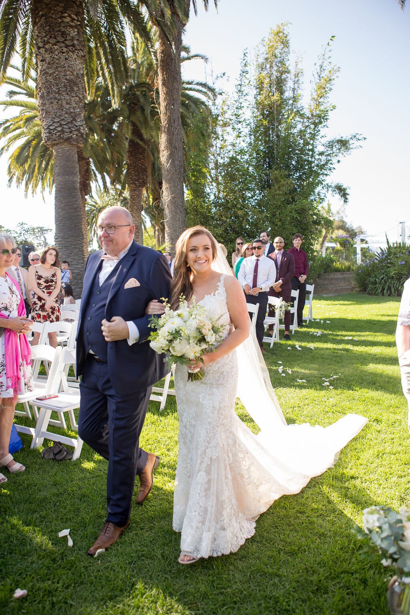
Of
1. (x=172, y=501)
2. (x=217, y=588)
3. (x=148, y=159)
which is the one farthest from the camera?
(x=148, y=159)

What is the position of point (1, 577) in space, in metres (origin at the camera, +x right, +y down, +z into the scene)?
(-1.35, 1.79, 2.77)

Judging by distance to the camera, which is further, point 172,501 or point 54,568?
point 172,501

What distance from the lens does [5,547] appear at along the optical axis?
3.07 meters

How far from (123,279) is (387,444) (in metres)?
3.30

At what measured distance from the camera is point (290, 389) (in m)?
6.50

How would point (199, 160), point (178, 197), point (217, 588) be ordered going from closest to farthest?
point (217, 588) → point (178, 197) → point (199, 160)

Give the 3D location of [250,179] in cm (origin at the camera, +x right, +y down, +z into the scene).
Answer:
(190, -528, 1728)

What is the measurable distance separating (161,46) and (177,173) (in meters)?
3.34

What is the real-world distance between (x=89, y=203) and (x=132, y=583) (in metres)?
35.5

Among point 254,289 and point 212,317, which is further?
point 254,289

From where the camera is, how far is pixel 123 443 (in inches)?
119

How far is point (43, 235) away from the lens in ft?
214

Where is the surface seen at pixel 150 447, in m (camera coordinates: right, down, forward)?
(-0.61, 1.56, 4.66)

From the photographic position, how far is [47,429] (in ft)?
18.0

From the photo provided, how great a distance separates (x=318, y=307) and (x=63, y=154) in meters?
10.8

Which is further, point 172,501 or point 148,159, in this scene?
point 148,159

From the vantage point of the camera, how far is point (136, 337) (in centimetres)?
291

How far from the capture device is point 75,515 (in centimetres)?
344

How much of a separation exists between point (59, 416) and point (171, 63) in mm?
9701

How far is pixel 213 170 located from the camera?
17172 mm

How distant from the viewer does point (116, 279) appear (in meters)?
3.09

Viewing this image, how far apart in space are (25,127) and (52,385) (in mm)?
16865
